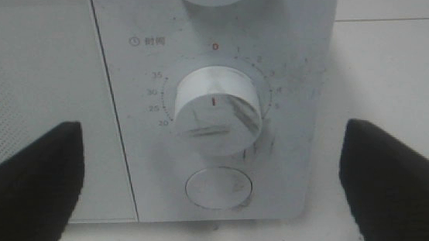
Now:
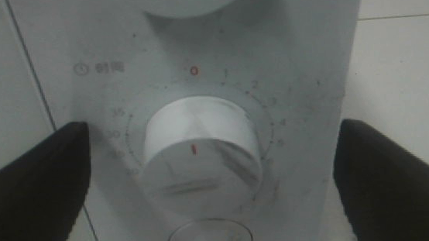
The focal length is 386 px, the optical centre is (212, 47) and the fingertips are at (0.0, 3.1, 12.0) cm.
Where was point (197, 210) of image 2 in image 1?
[212, 150]
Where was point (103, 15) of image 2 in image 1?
[154, 3]
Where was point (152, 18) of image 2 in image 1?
[188, 7]
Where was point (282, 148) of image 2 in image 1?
[277, 110]
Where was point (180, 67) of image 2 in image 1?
[205, 43]
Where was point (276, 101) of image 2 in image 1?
[274, 73]
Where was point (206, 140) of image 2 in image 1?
[223, 95]
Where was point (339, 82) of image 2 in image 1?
[322, 61]
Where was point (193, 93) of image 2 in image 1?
[214, 63]
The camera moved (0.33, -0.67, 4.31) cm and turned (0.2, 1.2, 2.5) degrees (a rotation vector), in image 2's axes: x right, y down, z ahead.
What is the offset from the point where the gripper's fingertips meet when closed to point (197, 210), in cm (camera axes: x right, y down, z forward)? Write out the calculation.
Match in image 1: (212, 150)
Lens distortion: small
Corrected for the turn = (212, 150) rotated by (-0.2, -1.2, -2.5) degrees = (208, 152)
Disparity in y = 152 - 210 = -58 px
Pixels from centre = 152 - 47 = 105 px
Depth = (focal length * move down - pixels from centre * move ahead) / disparity = (386 * (-0.67) - 105 * 4.31) / (-58) = (-258.62 - 452.55) / (-58) = -711.17 / (-58) = 12.3 cm
Right of the camera = (x - centre x) * depth / focal length = (197 - 212) * 12.3 / 386 = -0.5 cm
Down from the camera = (y - centre y) * depth / focal length = (210 - 47) * 12.3 / 386 = 5.2 cm
Offset = (right, down, depth) - fingertips = (-0.5, 5.2, 12.3) - (0.0, 3.1, 12.0) = (-0.5, 2.1, 0.3) cm
If I closed now, would that point be between the fingertips? no
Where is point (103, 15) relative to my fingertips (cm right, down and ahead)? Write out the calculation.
Match in image 1: (154, 3)
Lens distortion: small
Corrected for the turn = (154, 3) rotated by (-0.2, -1.2, -2.5) degrees = (144, 7)
Disparity in x = 144 - 103 = 41 px
Pixels from centre = 144 - 212 = -68 px
Depth = (focal length * move right - pixels from centre * move ahead) / disparity = (386 * 0.33 - (-68) * 4.31) / 41 = (127.38 - (-293.08)) / 41 = 420.46 / 41 = 10.3 cm
Right of the camera = (x - centre x) * depth / focal length = (103 - 212) * 10.3 / 386 = -2.9 cm
Down from the camera = (y - centre y) * depth / focal length = (15 - 47) * 10.3 / 386 = -0.9 cm
Offset = (right, down, depth) - fingertips = (-2.9, -0.9, 10.3) - (0.0, 3.1, 12.0) = (-2.9, -4.0, -1.7) cm
If I closed now, would that point be between the fingertips? no
